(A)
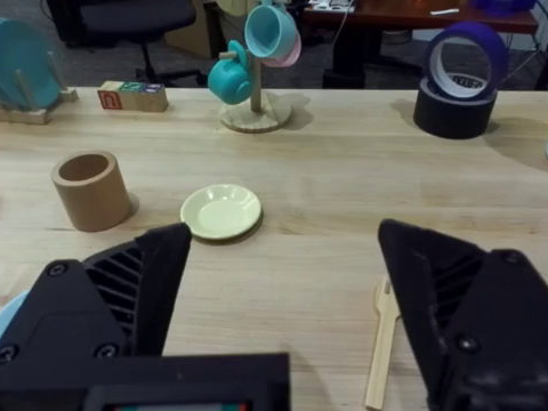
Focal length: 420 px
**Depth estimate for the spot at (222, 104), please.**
60.6 centimetres, roughly.

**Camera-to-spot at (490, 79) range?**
About 47.8 centimetres.

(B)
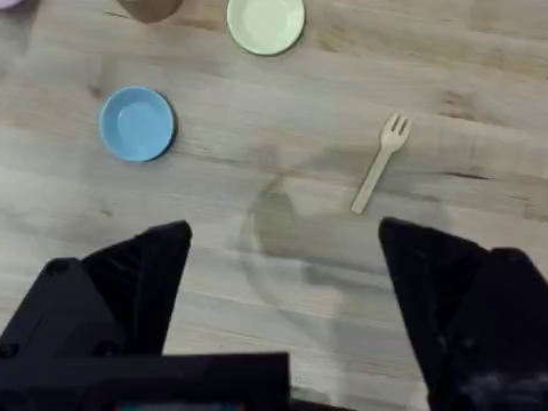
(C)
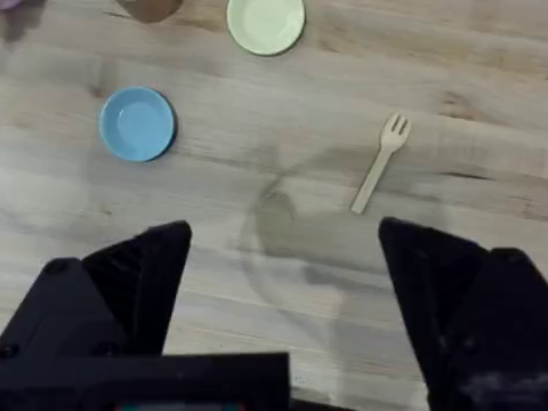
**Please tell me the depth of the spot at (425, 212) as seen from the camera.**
Its depth is about 44.3 centimetres.

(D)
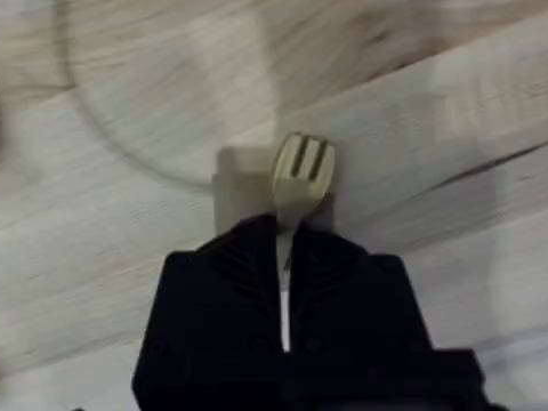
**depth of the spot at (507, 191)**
It's 19.8 centimetres away.

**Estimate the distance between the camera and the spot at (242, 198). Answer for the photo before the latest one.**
Close to 45.2 centimetres.

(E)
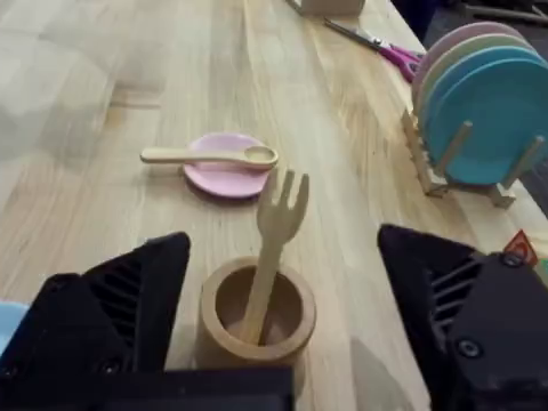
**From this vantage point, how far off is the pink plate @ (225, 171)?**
Roughly 34.6 centimetres.

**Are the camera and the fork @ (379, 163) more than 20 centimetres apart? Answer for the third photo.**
yes

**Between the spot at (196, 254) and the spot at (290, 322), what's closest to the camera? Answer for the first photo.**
the spot at (290, 322)

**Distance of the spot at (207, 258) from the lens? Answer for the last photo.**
29.0 centimetres, roughly.

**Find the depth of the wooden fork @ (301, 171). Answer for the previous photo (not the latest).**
Depth: 18.8 centimetres.

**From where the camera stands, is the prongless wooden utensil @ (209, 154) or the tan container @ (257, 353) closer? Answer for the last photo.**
The tan container is in front.

